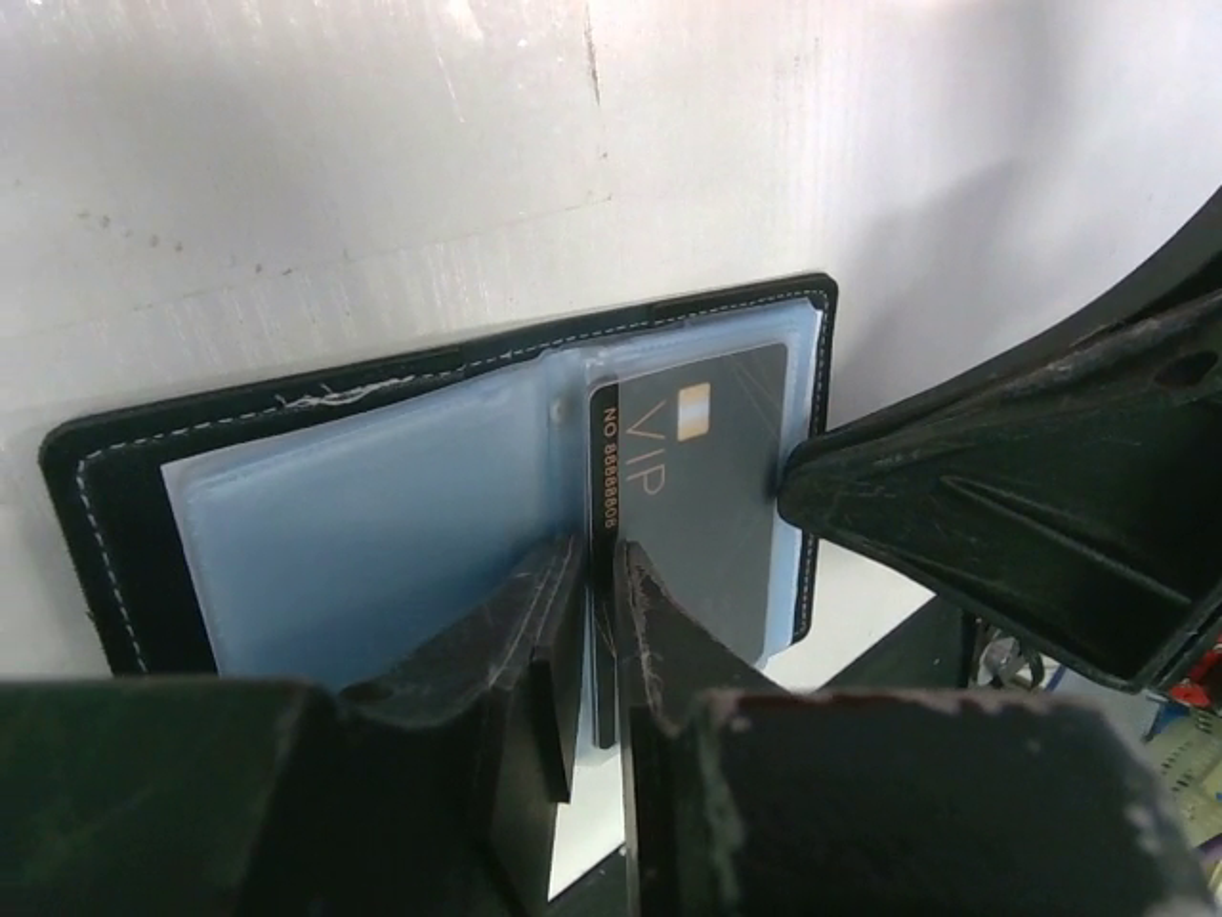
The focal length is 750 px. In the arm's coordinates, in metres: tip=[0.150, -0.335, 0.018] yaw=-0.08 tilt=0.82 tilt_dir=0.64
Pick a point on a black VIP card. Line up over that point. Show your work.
Black VIP card: pixel (684, 438)
Going straight down, the gripper lands at: (581, 538)
Gap right in the picture: about 0.025 m
Gap up in the picture: about 0.016 m
Picture right, in the arm's axes = (cos(yaw), sin(yaw)) = (cos(-0.08), sin(-0.08)) = (0.997, -0.080)
Picture up, in the arm's axes = (-sin(yaw), cos(yaw)) = (0.080, 0.997)
Move = gap right * picture right + gap up * picture up = 0.025 * (0.997, -0.080) + 0.016 * (0.080, 0.997) = (0.026, 0.014) m
Goal = tip + move = (0.150, -0.335) + (0.026, 0.014) = (0.176, -0.321) m
Distance to move = sqrt(0.026^2 + 0.014^2) = 0.030 m
Lined up before moving (within 0.02 m)? 0.030 >= 0.02, so no
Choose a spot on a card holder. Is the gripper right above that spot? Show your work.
Card holder: pixel (180, 530)
Going straight down, the gripper lands at: (581, 538)
Gap right in the picture: about -0.069 m
Gap up in the picture: about 0.024 m
Picture right, in the arm's axes = (cos(yaw), sin(yaw)) = (cos(-0.08), sin(-0.08)) = (0.997, -0.080)
Picture up, in the arm's axes = (-sin(yaw), cos(yaw)) = (0.080, 0.997)
Move = gap right * picture right + gap up * picture up = -0.069 * (0.997, -0.080) + 0.024 * (0.080, 0.997) = (-0.067, 0.029) m
Goal = tip + move = (0.150, -0.335) + (-0.067, 0.029) = (0.083, -0.306) m
Distance to move = sqrt((-0.067)^2 + 0.029^2) = 0.073 m
Lined up (within 0.02 m)? 0.073 >= 0.02, so no
